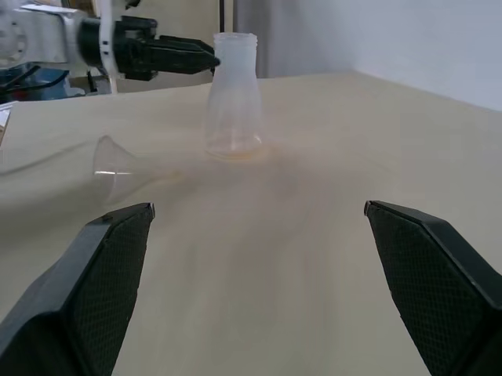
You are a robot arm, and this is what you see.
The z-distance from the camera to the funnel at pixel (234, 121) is 14.0 in.
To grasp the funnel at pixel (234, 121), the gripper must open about 2.3 in.
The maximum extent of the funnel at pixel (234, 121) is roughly 5.4 in.
